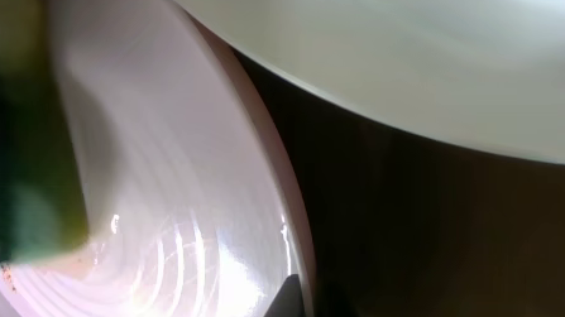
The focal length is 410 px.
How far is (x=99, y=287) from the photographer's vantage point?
14.7 cm

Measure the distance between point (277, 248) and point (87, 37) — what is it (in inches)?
3.02

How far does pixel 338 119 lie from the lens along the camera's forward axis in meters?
0.092

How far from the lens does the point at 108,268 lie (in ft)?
0.466

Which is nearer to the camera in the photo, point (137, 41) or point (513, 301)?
point (513, 301)

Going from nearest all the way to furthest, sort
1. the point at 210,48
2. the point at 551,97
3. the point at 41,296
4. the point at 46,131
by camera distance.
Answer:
the point at 551,97, the point at 210,48, the point at 46,131, the point at 41,296

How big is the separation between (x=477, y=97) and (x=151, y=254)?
10.4 centimetres

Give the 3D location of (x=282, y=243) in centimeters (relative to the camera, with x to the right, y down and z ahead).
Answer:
(0.0, 2.1, 10.4)

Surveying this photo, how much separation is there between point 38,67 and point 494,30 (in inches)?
4.62

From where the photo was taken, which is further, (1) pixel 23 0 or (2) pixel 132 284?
(2) pixel 132 284

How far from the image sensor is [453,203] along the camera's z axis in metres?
0.086

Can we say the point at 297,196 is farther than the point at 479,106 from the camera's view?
Yes

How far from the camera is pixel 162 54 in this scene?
0.345 ft

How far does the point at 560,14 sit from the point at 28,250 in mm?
148

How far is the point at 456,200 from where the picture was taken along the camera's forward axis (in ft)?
0.279

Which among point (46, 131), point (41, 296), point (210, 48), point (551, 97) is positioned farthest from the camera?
point (41, 296)

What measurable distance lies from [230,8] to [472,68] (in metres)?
0.050

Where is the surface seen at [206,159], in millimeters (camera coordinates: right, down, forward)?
(-20, 0, 109)

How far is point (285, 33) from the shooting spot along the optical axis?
8.2 centimetres

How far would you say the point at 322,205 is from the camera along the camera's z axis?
0.331 ft

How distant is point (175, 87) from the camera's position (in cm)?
10.7

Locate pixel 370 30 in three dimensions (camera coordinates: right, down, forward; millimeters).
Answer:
(17, -24, 76)

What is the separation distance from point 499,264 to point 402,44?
0.051 m
